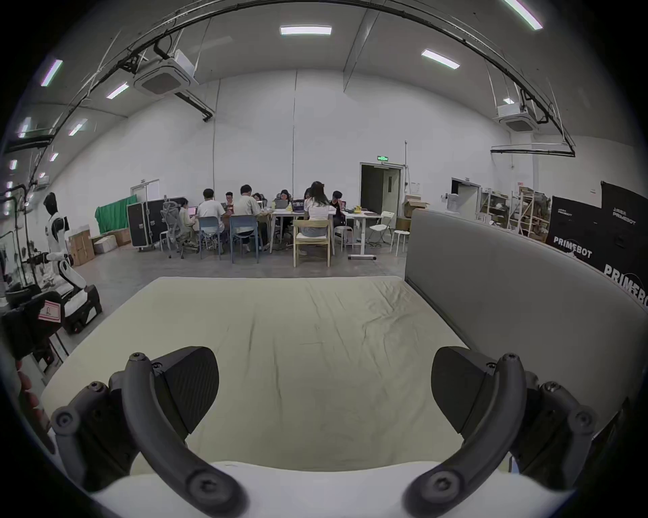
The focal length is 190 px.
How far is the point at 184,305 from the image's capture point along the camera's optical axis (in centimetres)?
91.8

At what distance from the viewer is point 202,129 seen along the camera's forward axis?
449.1cm

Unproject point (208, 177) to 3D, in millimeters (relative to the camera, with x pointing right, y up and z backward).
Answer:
(-3699, 2642, -5093)

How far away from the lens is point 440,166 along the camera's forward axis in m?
5.718

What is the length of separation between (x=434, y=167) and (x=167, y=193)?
957.4 cm

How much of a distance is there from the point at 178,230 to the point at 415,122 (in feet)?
25.242

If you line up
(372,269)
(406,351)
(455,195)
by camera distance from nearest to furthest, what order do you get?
(406,351), (372,269), (455,195)

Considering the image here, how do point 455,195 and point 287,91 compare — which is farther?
point 287,91

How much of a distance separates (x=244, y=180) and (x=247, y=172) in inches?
10.74

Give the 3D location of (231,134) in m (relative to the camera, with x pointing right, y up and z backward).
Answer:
(-2.897, 3.917, -4.732)

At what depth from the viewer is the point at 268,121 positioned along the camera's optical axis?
4.751 meters

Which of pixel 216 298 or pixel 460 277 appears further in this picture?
pixel 216 298

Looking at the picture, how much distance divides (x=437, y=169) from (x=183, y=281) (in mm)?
7771

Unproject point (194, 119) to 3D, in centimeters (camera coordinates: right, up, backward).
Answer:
(-433.6, 468.0, -429.4)

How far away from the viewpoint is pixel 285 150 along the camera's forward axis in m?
5.136

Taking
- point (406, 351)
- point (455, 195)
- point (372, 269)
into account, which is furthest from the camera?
point (455, 195)

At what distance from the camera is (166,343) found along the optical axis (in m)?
0.617

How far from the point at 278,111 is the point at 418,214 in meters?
5.913

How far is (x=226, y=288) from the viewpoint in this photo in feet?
3.817

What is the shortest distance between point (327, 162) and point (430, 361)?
19.299 ft

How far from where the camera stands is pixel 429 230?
988 mm

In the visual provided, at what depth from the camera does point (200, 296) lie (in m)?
1.029
